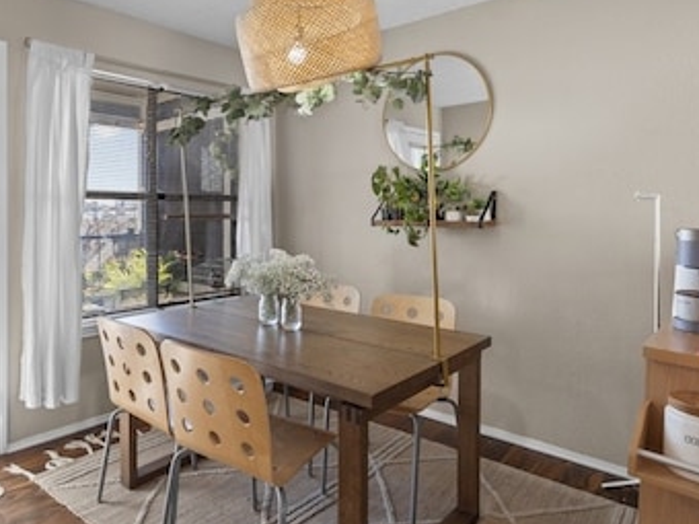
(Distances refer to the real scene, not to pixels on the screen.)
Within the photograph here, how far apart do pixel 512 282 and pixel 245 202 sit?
1838mm

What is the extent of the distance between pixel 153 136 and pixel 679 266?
2881mm

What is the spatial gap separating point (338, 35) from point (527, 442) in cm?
235

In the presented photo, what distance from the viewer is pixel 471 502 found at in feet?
7.46

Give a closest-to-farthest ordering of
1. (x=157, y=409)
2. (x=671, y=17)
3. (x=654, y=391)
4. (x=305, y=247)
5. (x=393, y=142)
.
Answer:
1. (x=654, y=391)
2. (x=157, y=409)
3. (x=671, y=17)
4. (x=393, y=142)
5. (x=305, y=247)

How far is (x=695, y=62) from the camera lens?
7.86 ft

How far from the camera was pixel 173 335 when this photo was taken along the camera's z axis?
2166 mm

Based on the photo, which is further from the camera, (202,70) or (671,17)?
(202,70)

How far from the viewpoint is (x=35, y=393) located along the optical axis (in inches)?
103

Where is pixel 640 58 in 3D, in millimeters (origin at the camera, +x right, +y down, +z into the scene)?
(1336, -963, 2518)

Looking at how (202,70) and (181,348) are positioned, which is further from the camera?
(202,70)

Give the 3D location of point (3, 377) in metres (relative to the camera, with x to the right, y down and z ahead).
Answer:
(-1.77, 0.58, 2.56)

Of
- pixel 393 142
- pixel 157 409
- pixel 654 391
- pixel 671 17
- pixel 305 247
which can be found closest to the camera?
pixel 654 391

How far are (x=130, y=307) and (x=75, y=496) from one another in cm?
124

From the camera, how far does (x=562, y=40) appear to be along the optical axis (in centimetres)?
271

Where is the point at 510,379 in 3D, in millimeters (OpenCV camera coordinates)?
(852, 614, 3041)

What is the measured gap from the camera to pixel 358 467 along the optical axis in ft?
5.41

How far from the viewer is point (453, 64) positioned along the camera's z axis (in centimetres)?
305

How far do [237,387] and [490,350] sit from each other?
1858 mm

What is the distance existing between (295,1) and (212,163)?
220cm

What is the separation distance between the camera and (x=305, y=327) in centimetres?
233

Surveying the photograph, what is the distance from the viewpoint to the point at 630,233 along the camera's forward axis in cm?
261
